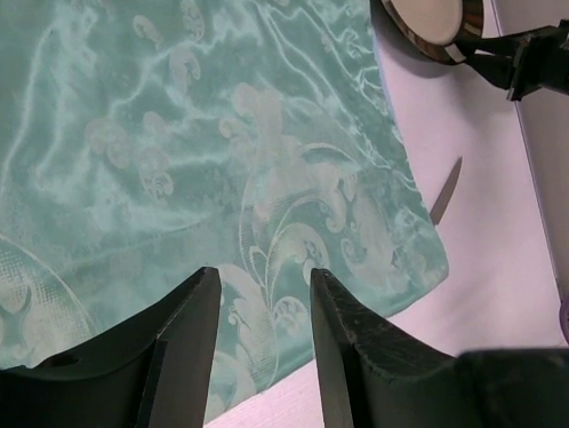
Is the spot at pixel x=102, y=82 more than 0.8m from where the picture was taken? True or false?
False.
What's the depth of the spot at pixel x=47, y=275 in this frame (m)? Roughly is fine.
Around 0.30m.
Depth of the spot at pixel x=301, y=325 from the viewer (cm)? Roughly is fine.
Around 42cm.
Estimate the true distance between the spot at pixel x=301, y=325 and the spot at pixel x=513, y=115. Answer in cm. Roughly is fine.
Around 51cm.
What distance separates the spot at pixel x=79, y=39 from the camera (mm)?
Around 333mm.
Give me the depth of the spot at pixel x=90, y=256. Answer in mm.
Around 322mm.
